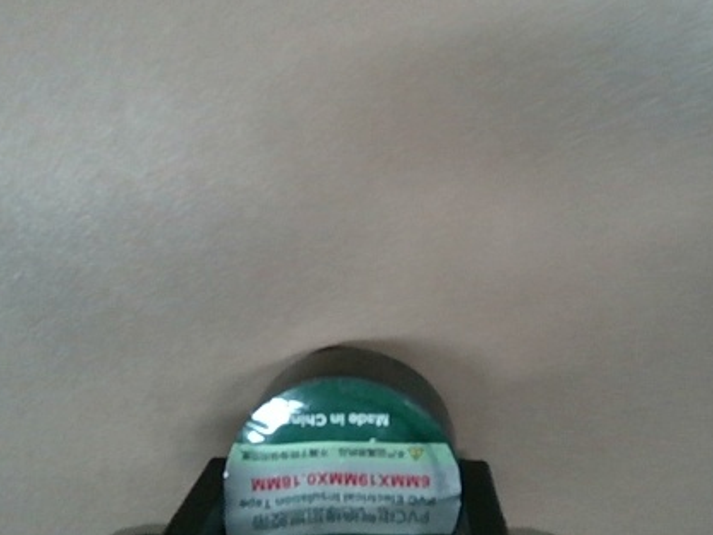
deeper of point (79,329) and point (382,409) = Point (79,329).
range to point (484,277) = 0.15 metres.
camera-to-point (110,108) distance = 0.15 metres.
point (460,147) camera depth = 0.14 metres.
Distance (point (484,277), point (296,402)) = 0.05 metres.
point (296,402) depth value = 0.13 metres.
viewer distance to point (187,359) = 0.16 metres.
